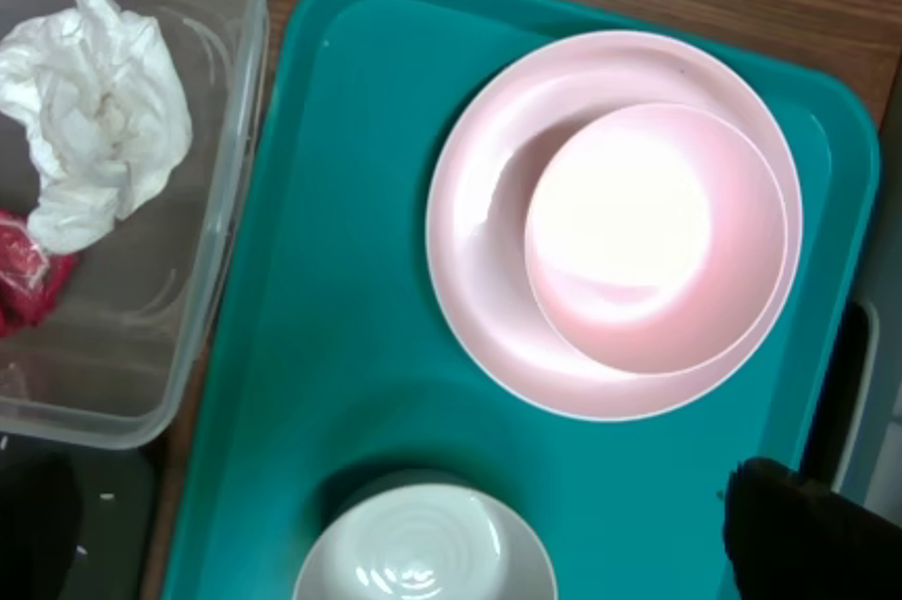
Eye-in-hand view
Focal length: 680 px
### What three-part shift, in the hand's frame, reaches the pink plate at (609, 69)?
1: 9.6 cm to the right, then 0.6 cm up, then 25.5 cm forward
2: 9.6 cm to the left, then 0.6 cm up, then 25.5 cm forward
1

### Work out how far left or right the teal tray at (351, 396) is from the claw.
1: 2.7 cm to the left
2: 2.7 cm to the right
1

### Would moving the gripper 10 cm in its pointing direction leave it still before the teal tray?
1: No
2: Yes
2

